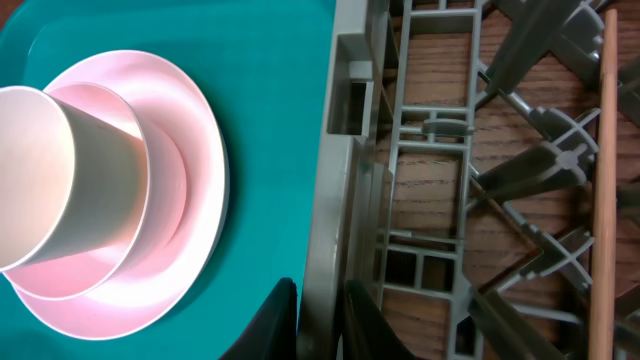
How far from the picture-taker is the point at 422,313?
0.550 ft

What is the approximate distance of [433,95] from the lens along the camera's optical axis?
18.0 cm

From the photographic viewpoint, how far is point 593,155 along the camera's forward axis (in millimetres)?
136

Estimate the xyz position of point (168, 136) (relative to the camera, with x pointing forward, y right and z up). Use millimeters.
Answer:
(204, -94, 27)

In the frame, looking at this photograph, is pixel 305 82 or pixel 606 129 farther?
pixel 305 82

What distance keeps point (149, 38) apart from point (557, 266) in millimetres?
287

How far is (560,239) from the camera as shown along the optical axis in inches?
5.62

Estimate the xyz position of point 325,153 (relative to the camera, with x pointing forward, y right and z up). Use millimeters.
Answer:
(88, 2, 7)

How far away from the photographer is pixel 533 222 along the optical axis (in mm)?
159

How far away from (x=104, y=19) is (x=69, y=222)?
21.1 centimetres

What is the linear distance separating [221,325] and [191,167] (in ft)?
0.32

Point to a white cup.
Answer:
(60, 180)

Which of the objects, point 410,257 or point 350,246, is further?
point 410,257

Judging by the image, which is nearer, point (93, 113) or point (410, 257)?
point (410, 257)

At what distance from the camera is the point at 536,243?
0.15 meters

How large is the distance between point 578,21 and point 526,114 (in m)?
0.04

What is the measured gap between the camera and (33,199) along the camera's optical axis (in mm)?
143

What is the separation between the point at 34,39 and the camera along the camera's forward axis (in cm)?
27.4
